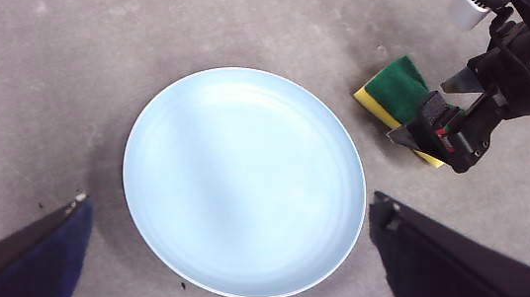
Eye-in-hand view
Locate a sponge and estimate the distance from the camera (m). column 394, row 94, 0.438 m
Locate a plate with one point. column 244, row 182
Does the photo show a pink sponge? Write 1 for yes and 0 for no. 0
